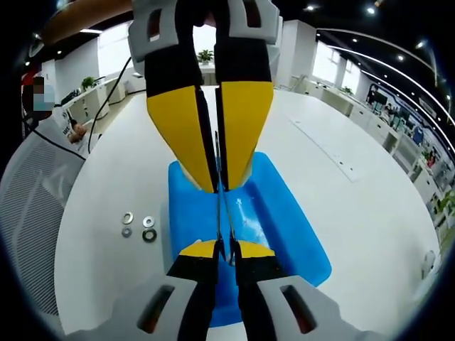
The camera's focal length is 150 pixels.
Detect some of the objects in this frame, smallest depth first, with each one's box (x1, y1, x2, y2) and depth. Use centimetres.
- metal washer: [122, 227, 132, 238]; 14.6 cm
- metal washer: [122, 212, 134, 224]; 16.0 cm
- metal washer: [143, 216, 154, 228]; 16.2 cm
- blue plastic tray: [168, 152, 331, 327]; 18.3 cm
- green potted plant: [198, 50, 213, 65]; 241.9 cm
- white cabinet: [305, 81, 323, 99]; 258.0 cm
- white cabinet: [105, 78, 126, 104]; 281.5 cm

